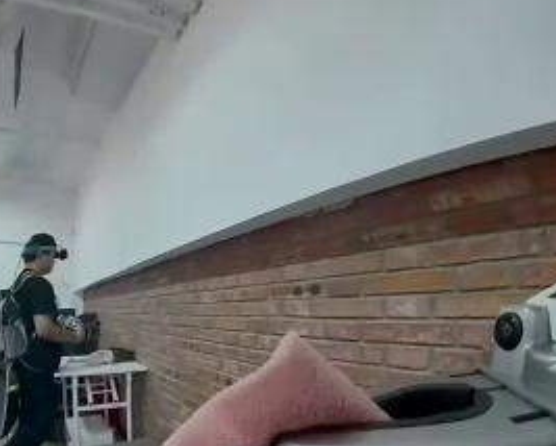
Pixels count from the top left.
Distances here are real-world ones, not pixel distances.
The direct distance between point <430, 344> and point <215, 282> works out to 96 cm.
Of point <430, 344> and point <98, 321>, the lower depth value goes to point <430, 344>.
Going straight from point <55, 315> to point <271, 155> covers 164 cm.
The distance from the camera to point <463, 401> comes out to 12 cm.
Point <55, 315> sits 158 cm from the camera.
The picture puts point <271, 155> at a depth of 99 cm.
